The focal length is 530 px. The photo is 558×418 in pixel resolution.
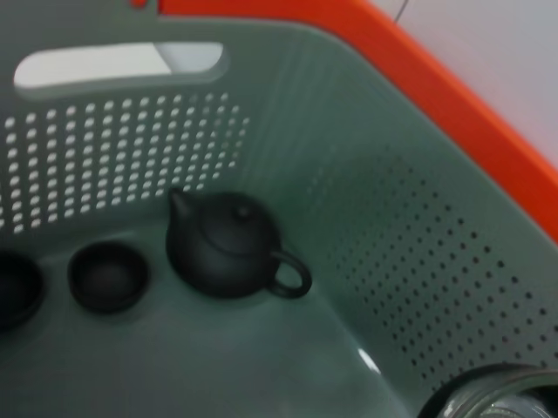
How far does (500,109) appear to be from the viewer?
27.3 centimetres

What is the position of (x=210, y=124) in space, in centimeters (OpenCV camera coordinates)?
(-4.7, -5.6, 33.8)

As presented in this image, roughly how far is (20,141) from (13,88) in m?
0.034

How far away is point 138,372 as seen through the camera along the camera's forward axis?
0.320 metres

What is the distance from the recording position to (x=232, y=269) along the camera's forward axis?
0.346 meters

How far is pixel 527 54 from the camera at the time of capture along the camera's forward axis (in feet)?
0.840

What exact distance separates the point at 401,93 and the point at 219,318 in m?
0.188

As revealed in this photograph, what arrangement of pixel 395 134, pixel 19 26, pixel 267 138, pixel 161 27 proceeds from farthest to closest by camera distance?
pixel 267 138
pixel 395 134
pixel 161 27
pixel 19 26

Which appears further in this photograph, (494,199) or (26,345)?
(26,345)

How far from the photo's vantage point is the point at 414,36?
302 mm

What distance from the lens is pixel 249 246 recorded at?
34.9 cm

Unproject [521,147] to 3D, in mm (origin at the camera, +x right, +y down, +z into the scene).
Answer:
(112, -30, 252)

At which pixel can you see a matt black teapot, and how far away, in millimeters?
(228,246), 343 millimeters

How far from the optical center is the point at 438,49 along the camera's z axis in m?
0.292

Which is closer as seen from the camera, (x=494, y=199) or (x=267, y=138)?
(x=494, y=199)

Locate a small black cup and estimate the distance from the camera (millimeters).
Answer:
[109,275], 337 millimeters

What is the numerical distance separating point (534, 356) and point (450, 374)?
0.059 meters

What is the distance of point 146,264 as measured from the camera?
0.341 metres

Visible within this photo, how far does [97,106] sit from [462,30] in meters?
0.197
